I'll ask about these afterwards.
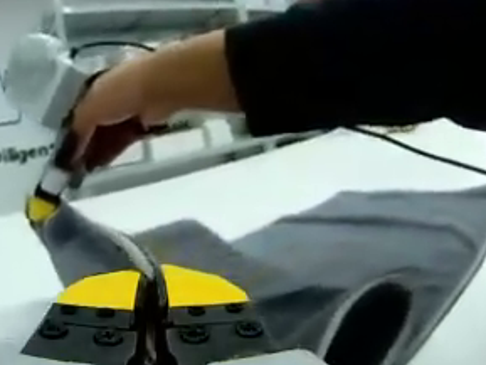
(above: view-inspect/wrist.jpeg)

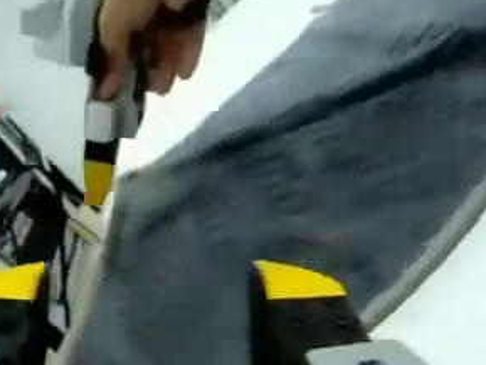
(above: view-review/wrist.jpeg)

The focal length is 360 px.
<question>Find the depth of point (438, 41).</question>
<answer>That's 0.2 m.</answer>
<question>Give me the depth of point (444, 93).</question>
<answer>Maybe 0.2 m.</answer>
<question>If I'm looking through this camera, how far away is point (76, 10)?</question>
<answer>The depth is 0.2 m.</answer>
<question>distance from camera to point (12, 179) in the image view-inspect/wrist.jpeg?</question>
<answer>It's about 2.2 m away.</answer>
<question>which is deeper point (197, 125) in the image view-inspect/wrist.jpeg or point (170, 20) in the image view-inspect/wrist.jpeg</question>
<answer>Point (197, 125) in the image view-inspect/wrist.jpeg is the more distant one.</answer>
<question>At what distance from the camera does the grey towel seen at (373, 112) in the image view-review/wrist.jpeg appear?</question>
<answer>Approximately 0.2 m.</answer>
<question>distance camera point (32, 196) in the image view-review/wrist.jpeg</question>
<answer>Point (32, 196) in the image view-review/wrist.jpeg sits about 2.2 m away.</answer>
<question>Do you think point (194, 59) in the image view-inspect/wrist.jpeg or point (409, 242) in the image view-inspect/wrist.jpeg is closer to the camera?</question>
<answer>Point (194, 59) in the image view-inspect/wrist.jpeg sits closer.</answer>
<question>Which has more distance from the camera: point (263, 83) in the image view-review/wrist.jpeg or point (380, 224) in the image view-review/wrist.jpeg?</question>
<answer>Point (263, 83) in the image view-review/wrist.jpeg is further away.</answer>
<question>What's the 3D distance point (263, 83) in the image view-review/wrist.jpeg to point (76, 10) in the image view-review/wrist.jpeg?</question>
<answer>Close to 0.2 m.</answer>
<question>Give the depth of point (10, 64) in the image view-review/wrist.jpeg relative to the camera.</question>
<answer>The camera is 2.1 m from point (10, 64) in the image view-review/wrist.jpeg.</answer>
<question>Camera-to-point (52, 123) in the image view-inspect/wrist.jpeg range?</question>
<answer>0.3 m.</answer>
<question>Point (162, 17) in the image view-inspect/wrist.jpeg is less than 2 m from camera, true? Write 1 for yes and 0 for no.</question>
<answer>0</answer>
